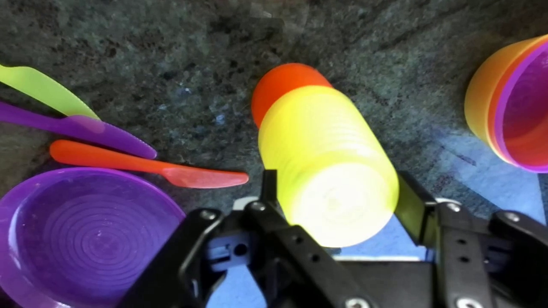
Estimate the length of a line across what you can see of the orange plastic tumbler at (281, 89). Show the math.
True size ≈ 6.3 cm
Opposite edges: (251, 107), (316, 70)
Size in the image = √((316 - 251)² + (107 - 70)²) = 75 px
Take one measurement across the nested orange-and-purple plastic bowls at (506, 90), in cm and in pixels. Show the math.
True size ≈ 10.4 cm
Opposite edges: (506, 46), (506, 161)
Size in the image = 161 - 46 = 115 px
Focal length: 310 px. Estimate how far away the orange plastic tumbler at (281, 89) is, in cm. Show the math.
Depth = focal length × true size / size in the image = 310 × 6.3 / 75 = 26.0 cm
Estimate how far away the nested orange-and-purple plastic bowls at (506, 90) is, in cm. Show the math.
Depth = focal length × true size / size in the image = 310 × 10.4 / 115 = 28.0 cm
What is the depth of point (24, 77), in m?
0.252
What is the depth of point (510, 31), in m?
0.294
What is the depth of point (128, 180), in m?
0.283
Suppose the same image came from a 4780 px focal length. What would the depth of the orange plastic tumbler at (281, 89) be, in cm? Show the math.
Depth = focal length × true size / size in the image = 4780 × 6.3 / 75 = 401.5 cm
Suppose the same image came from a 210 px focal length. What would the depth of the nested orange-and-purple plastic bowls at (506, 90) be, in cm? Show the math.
Depth = focal length × true size / size in the image = 210 × 10.4 / 115 = 19.0 cm
